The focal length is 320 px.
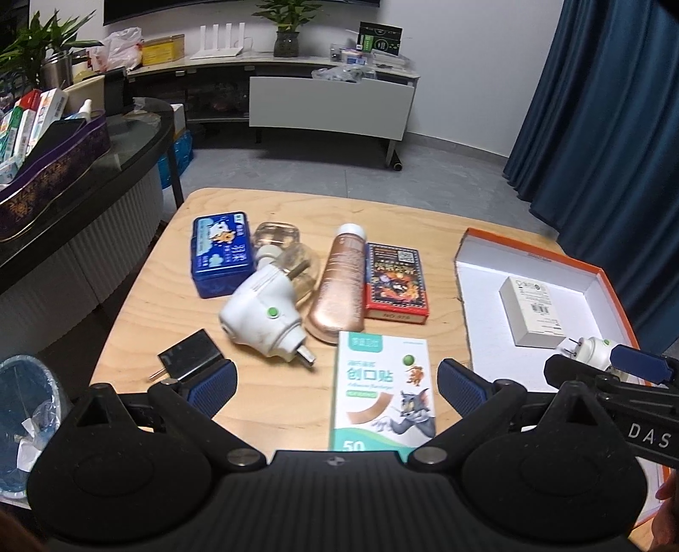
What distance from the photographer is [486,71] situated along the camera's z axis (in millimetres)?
1200

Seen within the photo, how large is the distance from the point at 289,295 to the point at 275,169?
110.2 centimetres

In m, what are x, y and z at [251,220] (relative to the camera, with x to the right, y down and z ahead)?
(-0.104, -0.083, 0.360)

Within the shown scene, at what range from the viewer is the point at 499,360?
0.877 feet

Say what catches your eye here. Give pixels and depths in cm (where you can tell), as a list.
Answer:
- dark counter [140,140]: 37.7 cm
- green-and-white plaster box [382,391]: 20.5 cm
- blue liner [26,408]
- copper tube [340,285]: 27.9 cm
- red card pack [395,280]: 29.6 cm
- blue tin [221,255]: 26.9 cm

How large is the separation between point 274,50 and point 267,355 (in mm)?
1332

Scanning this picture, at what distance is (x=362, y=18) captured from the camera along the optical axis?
1068 mm

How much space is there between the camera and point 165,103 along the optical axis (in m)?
0.514

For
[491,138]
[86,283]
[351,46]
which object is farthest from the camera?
[491,138]

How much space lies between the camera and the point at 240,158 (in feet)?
4.046

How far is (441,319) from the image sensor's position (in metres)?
0.296

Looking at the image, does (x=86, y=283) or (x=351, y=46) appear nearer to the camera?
(x=86, y=283)

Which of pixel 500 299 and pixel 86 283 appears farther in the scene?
pixel 86 283

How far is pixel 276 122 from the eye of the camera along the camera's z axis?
3.476 ft

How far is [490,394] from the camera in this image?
97 millimetres

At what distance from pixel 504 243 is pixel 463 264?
5.6cm

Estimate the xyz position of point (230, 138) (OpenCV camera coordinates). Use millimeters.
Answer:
(-529, -741, 1359)

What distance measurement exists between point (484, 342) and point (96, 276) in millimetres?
530
